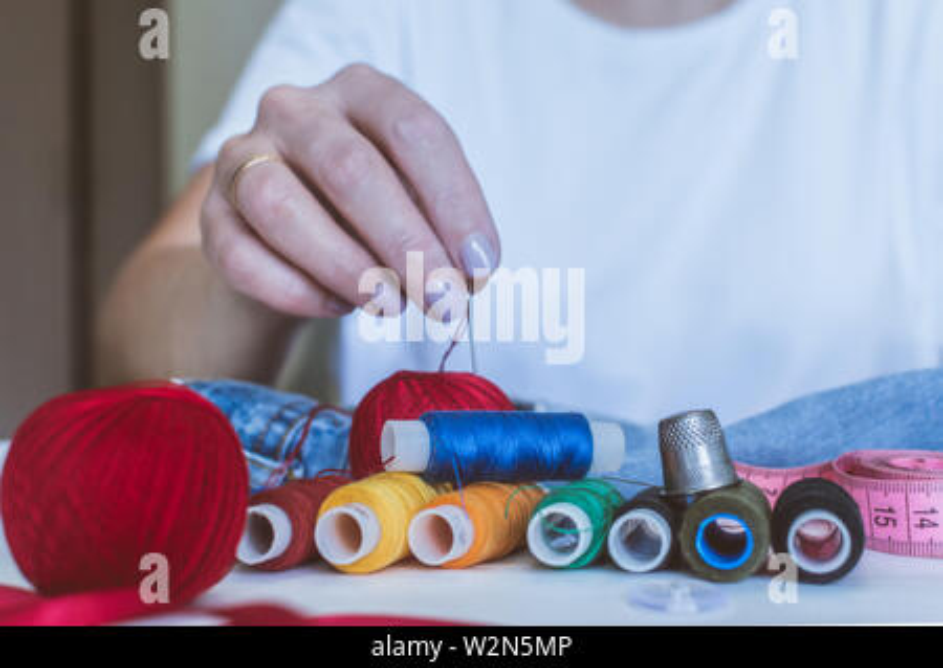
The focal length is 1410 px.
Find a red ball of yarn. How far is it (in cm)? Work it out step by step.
Position in the image: (413, 405)
Endpoints: (351, 434), (487, 380)
Span in the image = sqrt((487 - 351)^2 + (434 - 380)^2) = 146 px
True span: about 3.8 cm
Depth = focal length * true span / span in the image = 1410 * 3.8 / 146 = 36.7 cm
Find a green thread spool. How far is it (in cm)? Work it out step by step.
Position in the image: (726, 532)
Endpoints: (700, 574), (755, 486)
Span in the image = sqrt((755 - 700)^2 + (574 - 486)^2) = 104 px
True span: about 2.3 cm
Depth = focal length * true span / span in the image = 1410 * 2.3 / 104 = 31.2 cm
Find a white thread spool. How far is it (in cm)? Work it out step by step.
Position in the image: (418, 447)
Endpoints: (380, 447), (623, 447)
Span in the image = 623 - 380 = 243 px
True span: about 5.9 cm
Depth = focal length * true span / span in the image = 1410 * 5.9 / 243 = 34.2 cm
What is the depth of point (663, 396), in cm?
51.5
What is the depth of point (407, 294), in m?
0.379
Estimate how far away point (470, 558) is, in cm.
33.1
